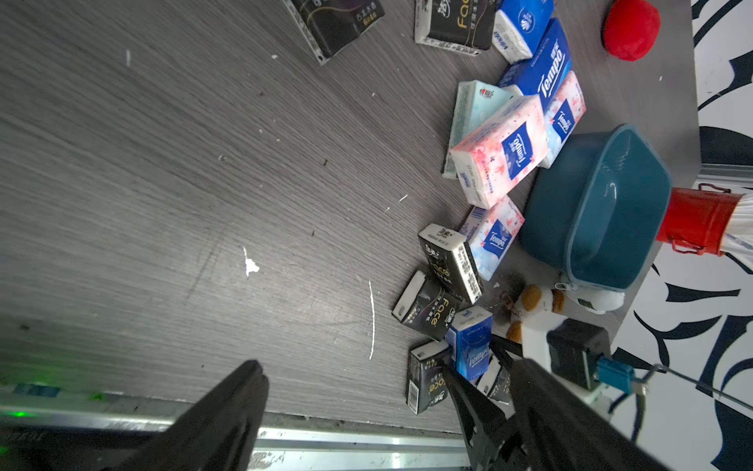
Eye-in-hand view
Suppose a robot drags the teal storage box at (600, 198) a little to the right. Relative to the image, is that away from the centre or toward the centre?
away from the centre
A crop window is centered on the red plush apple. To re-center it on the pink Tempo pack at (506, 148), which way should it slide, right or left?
left
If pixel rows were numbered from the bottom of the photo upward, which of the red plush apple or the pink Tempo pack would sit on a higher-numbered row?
the red plush apple
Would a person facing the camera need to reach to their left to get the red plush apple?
yes
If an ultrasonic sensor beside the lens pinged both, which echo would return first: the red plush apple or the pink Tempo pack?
the pink Tempo pack
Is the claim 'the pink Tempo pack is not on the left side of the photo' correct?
yes
